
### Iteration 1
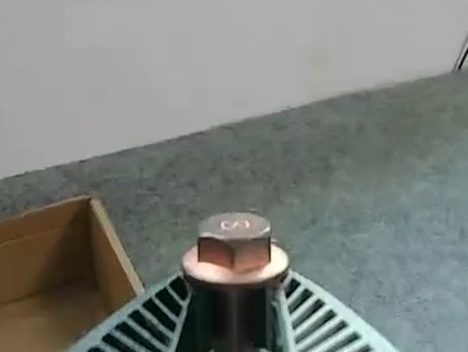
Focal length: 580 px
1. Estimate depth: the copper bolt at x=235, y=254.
11.0 centimeters
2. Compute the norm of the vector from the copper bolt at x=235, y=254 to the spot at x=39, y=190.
33.3 centimeters

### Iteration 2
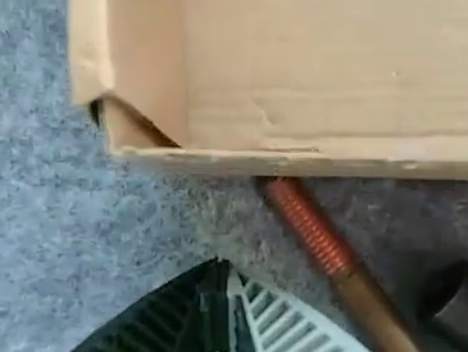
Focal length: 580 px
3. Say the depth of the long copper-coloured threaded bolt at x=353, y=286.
12.9 centimeters

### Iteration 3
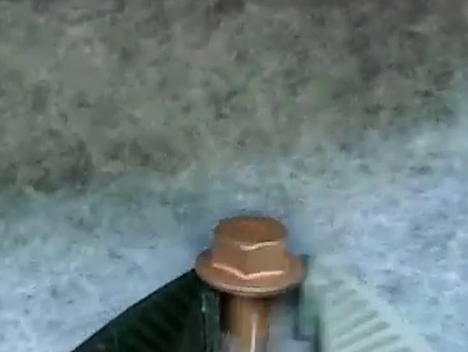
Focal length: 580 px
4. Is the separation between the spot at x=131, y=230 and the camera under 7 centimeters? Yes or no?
no
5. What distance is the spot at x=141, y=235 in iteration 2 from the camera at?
13.7 centimeters
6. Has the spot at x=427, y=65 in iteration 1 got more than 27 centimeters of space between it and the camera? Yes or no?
yes
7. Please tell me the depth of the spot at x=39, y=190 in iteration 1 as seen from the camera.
41.3 centimeters
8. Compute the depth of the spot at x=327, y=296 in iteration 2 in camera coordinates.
13.8 centimeters
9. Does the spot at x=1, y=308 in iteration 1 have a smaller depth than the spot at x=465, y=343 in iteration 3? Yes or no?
no
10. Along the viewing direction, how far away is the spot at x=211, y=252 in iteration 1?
11.3 centimeters
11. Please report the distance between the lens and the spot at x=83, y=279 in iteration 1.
33.9 centimeters
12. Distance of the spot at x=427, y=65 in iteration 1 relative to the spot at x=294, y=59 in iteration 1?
18.8 centimeters
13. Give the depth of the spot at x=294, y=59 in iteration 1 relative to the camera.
50.9 centimeters
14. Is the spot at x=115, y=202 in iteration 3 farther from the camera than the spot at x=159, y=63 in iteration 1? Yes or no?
no
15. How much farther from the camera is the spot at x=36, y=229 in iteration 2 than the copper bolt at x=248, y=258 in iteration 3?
3.0 centimeters
